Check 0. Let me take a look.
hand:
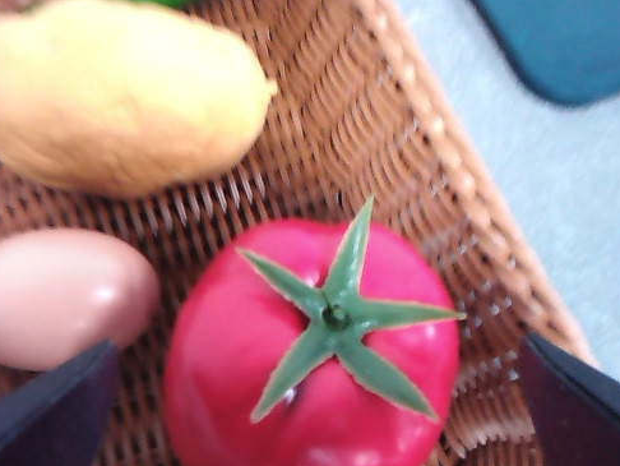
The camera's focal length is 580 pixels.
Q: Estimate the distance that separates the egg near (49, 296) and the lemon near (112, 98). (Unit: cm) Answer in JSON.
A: {"value_cm": 6.1}
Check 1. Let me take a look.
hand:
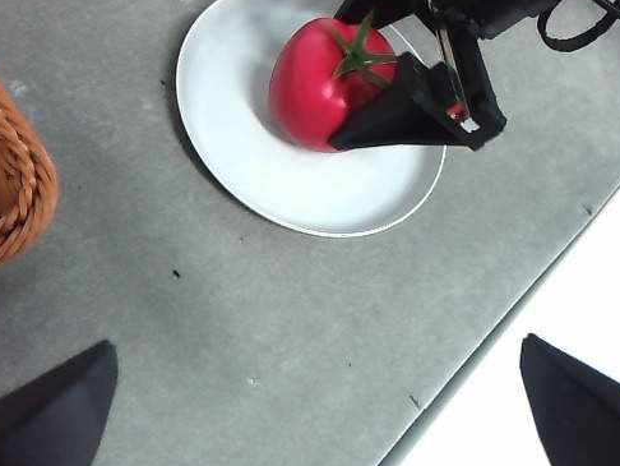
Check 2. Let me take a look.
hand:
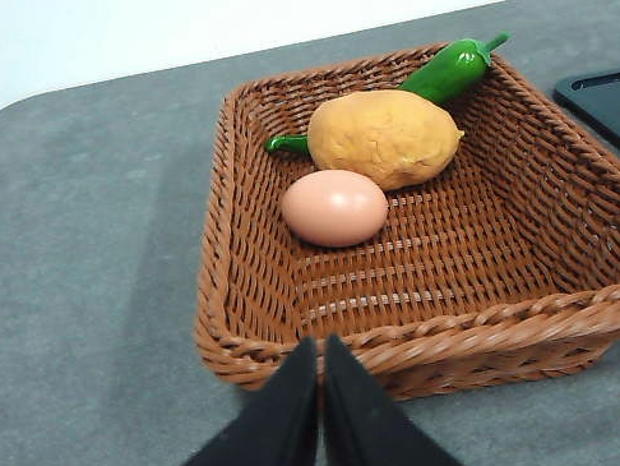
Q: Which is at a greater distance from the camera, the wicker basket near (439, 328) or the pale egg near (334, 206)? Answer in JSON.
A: {"value": "pale egg"}
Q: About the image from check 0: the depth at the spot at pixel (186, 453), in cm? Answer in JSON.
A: {"value_cm": 14.3}
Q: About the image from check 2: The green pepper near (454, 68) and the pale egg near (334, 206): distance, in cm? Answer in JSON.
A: {"value_cm": 14.4}
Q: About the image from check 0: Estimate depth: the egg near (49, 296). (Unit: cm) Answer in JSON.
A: {"value_cm": 17.3}
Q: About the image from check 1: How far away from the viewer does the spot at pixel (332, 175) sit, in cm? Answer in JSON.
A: {"value_cm": 37.8}
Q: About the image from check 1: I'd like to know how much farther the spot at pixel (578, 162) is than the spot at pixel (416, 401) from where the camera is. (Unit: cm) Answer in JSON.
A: {"value_cm": 11.6}
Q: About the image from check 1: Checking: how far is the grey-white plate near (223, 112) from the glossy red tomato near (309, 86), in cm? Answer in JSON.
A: {"value_cm": 6.4}
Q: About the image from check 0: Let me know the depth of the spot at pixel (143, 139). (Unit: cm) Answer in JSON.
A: {"value_cm": 17.9}
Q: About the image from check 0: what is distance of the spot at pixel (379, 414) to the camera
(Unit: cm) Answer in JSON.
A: {"value_cm": 13.5}
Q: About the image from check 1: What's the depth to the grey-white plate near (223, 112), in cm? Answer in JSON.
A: {"value_cm": 36.5}
